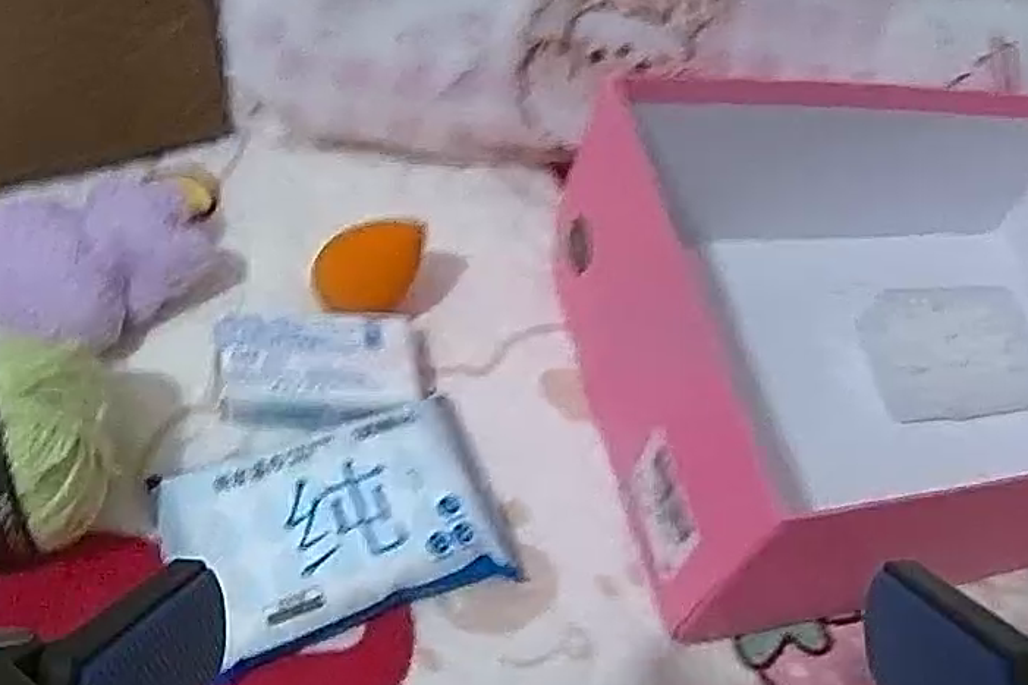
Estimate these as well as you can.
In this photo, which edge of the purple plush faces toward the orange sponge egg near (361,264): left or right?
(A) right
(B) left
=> (A) right
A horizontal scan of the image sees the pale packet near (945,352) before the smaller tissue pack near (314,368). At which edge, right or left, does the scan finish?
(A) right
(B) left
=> (B) left
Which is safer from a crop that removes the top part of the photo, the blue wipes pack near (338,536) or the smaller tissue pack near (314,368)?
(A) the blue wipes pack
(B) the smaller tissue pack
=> (A) the blue wipes pack
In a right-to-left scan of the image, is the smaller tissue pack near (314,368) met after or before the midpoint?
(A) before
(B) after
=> (B) after
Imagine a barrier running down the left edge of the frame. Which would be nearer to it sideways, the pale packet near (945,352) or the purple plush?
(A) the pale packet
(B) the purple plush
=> (B) the purple plush
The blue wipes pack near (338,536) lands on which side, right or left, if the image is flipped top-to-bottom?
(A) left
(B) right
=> (A) left
